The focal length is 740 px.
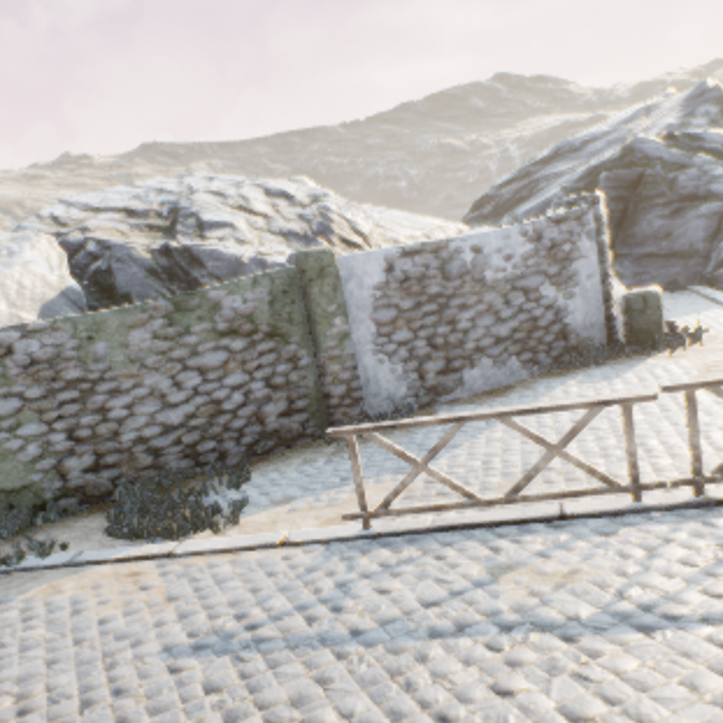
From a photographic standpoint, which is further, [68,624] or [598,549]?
[68,624]

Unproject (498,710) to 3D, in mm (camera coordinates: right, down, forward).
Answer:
(922, 2364, 4877)

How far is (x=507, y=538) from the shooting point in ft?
24.8

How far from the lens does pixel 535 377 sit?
14602 mm

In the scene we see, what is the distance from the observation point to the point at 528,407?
7.73 meters

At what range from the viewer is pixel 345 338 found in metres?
12.9

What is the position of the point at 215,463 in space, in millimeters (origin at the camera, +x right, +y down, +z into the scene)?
(-2468, 1750, 12322)

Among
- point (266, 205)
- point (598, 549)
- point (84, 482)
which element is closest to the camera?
point (598, 549)

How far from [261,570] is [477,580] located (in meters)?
2.44

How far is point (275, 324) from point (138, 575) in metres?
5.33

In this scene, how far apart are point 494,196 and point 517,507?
1145 inches

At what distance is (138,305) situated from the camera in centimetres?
1173

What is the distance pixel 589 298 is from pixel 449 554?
9.11m

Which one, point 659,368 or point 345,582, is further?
point 659,368

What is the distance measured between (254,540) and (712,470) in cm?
504

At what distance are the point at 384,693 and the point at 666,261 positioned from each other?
20.6 metres

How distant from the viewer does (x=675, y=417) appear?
34.4ft

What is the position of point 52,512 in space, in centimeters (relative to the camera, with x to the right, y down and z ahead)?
(-474, 234, 1112)

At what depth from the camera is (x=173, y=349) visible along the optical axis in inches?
471

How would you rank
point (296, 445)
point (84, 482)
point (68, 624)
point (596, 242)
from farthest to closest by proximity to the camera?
point (596, 242) → point (296, 445) → point (84, 482) → point (68, 624)

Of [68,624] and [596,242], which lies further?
[596,242]

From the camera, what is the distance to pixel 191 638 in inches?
262

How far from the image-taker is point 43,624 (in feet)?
24.7
